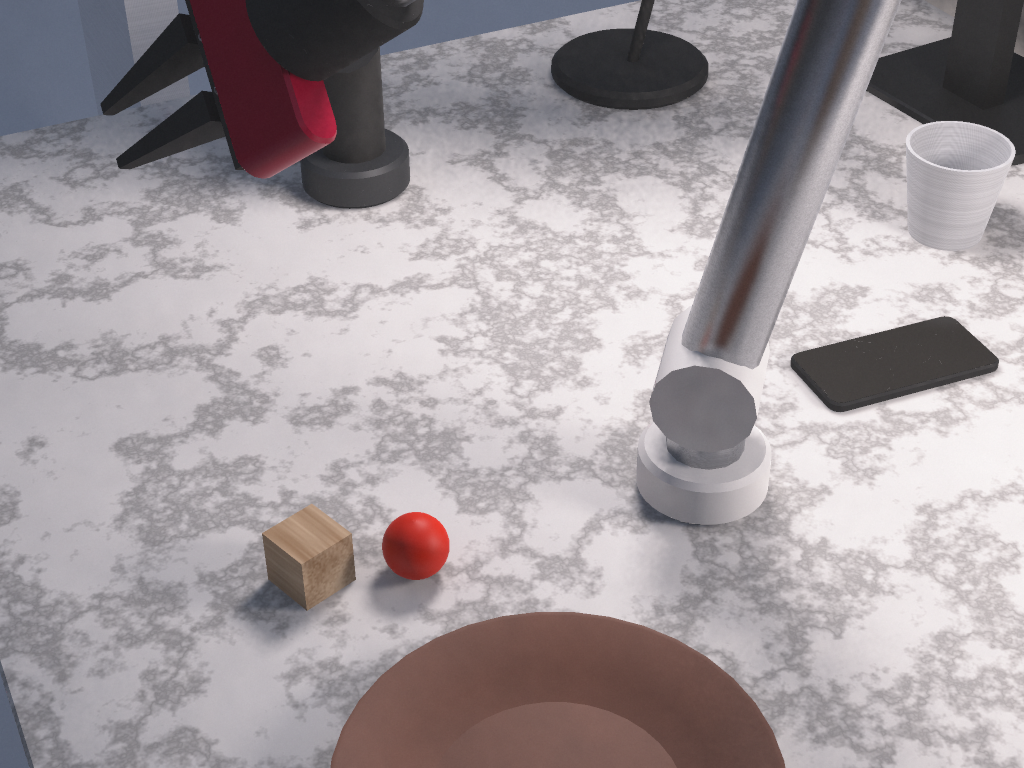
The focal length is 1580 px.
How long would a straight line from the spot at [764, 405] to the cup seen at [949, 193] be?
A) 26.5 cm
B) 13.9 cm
A
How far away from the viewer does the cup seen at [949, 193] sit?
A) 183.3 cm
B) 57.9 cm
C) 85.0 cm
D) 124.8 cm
D
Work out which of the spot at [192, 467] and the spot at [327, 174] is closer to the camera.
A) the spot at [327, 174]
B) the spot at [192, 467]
B
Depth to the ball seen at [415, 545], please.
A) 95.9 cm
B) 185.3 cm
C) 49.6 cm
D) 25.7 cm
A
